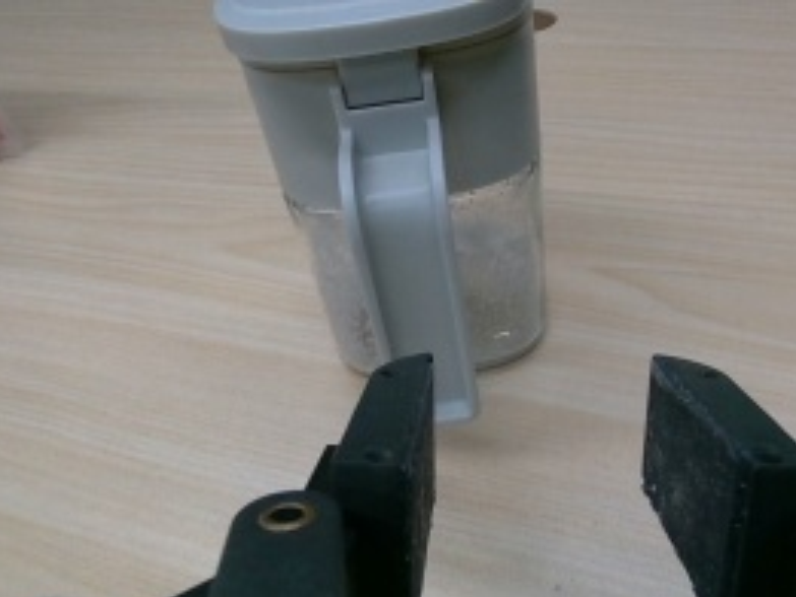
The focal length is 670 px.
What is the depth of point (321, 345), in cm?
23.5
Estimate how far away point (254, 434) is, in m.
0.209
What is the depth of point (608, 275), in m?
0.246
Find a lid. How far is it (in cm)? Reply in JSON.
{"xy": [282, 31], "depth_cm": 13.8}
